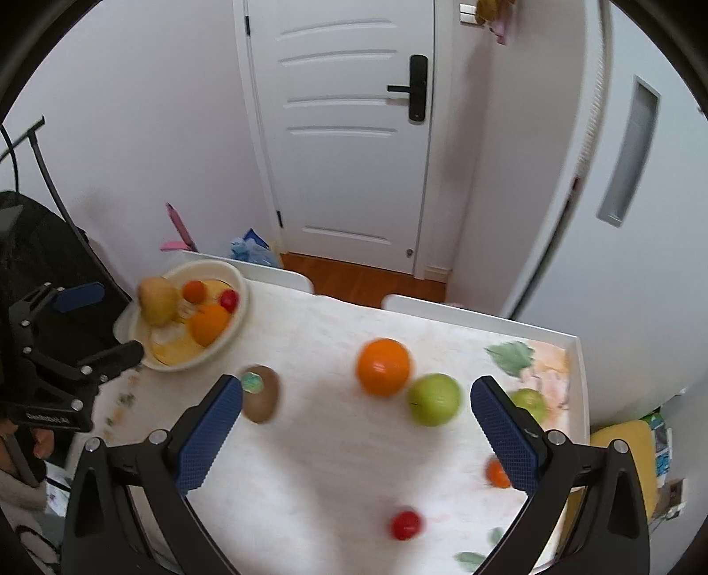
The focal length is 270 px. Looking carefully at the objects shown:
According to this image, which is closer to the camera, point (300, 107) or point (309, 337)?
point (309, 337)

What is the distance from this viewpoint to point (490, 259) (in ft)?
1.75

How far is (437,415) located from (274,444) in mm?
161

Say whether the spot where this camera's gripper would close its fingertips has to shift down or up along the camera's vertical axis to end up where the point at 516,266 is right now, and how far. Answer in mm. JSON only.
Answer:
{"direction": "up", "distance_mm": 88}

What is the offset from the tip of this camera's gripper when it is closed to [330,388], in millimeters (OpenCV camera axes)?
(-26, 56, 151)

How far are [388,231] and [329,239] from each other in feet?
1.08

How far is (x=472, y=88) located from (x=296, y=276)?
91.3cm

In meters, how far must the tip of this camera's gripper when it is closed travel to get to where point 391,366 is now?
0.13

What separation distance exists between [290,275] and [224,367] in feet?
0.48

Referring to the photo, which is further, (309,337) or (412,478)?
(309,337)

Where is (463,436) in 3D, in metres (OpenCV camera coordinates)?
(0.112, 0.138, 0.237)

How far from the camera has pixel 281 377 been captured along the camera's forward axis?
289 millimetres

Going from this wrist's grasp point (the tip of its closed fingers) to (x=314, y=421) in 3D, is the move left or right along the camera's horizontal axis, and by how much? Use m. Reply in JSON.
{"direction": "left", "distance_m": 0.041}

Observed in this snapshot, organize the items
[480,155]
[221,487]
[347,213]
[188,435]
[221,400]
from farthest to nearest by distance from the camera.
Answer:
[347,213] → [480,155] → [221,487] → [221,400] → [188,435]

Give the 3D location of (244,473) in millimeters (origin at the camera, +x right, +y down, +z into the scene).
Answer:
(-109, 172, 215)

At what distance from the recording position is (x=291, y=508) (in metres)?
0.20

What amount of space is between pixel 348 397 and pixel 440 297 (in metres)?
1.15

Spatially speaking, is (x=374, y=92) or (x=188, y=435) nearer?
(x=188, y=435)

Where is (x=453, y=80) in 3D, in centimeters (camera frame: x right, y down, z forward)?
(34.4, -76.6, 66.3)

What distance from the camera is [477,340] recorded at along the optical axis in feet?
1.01

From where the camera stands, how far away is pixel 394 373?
249 millimetres

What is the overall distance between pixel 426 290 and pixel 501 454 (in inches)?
52.72

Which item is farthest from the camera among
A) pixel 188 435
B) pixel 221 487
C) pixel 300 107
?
pixel 300 107

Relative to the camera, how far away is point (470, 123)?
76.5cm

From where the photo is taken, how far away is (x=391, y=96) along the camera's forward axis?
0.78 meters

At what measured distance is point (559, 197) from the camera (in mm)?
226

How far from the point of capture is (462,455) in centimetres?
22.4
